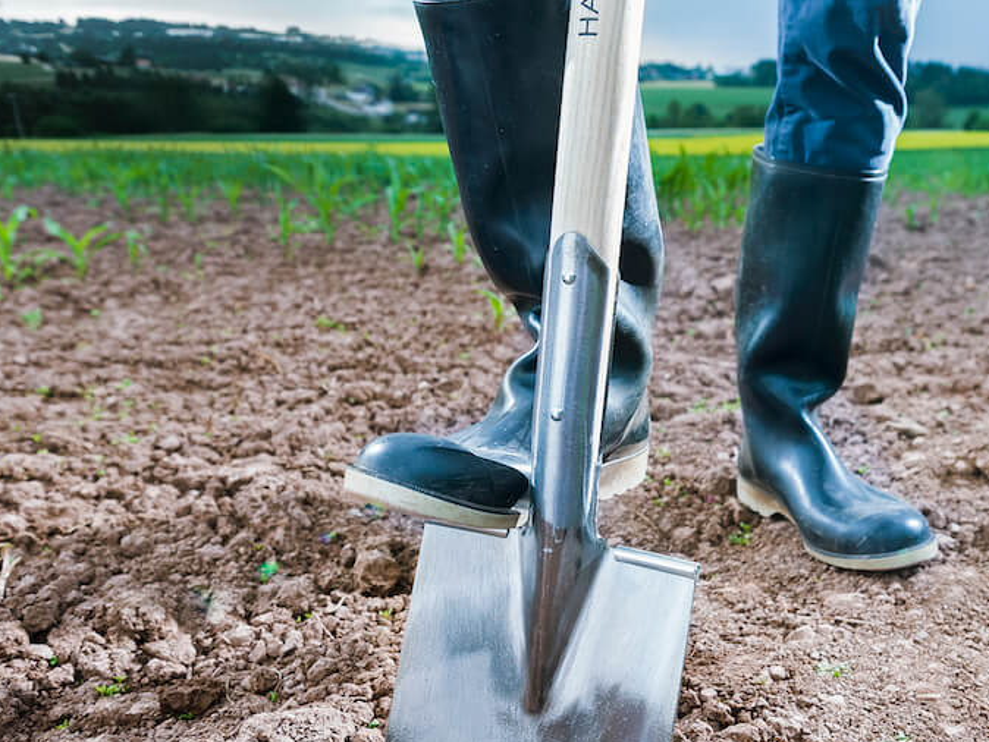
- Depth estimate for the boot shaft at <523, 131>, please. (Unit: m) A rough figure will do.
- 0.82 m
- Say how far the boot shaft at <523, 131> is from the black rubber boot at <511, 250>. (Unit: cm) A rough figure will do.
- 9 cm
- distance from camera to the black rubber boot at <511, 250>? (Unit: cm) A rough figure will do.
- 87 cm
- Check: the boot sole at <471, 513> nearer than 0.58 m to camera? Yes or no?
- No
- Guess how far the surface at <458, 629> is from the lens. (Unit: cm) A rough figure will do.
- 67 cm
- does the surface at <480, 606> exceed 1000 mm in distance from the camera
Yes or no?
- No
